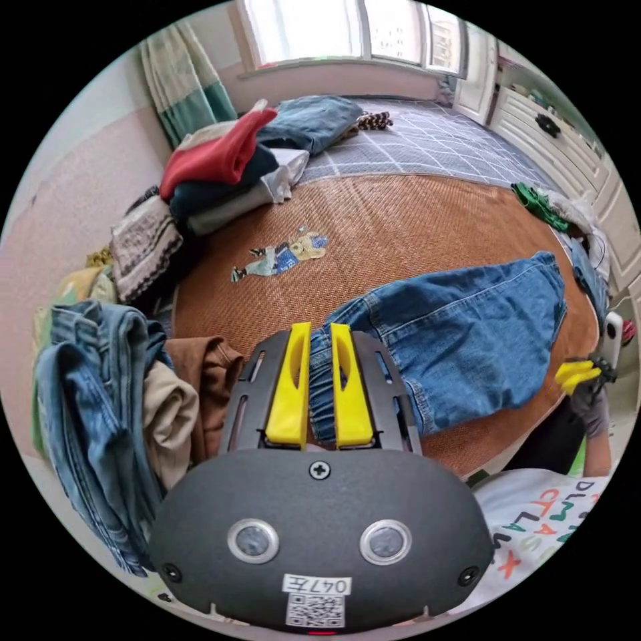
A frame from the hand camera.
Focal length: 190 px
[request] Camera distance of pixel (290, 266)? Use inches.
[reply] Approx. 15.0 in.
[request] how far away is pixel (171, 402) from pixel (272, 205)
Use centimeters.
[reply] Approx. 51.3 cm.
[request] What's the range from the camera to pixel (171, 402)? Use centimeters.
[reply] Approx. 18.8 cm.
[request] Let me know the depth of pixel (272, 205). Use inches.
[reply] Approx. 17.8 in.
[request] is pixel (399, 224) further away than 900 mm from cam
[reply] No.
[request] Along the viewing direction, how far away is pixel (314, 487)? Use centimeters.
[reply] Approx. 4.1 cm.
